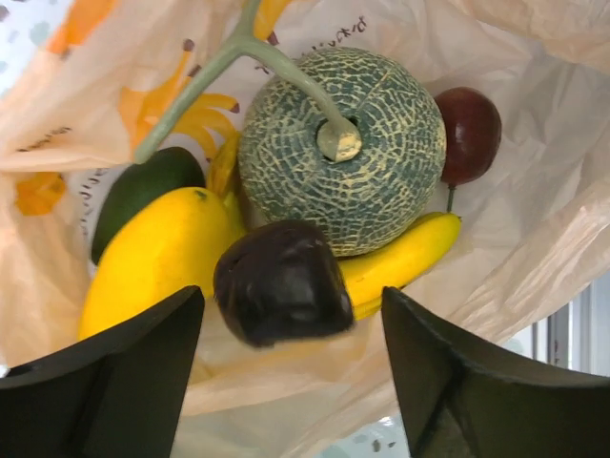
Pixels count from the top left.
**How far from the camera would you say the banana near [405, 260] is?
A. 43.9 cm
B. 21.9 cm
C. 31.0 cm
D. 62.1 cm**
B.

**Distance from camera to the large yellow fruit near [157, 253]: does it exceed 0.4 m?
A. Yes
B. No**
B.

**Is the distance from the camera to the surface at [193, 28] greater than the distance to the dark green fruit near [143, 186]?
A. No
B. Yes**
A.

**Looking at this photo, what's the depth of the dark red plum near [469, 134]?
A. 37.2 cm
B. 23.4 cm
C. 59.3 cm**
B.

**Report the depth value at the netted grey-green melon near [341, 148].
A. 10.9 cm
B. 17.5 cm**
B.

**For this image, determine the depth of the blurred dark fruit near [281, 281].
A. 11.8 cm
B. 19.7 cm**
A.

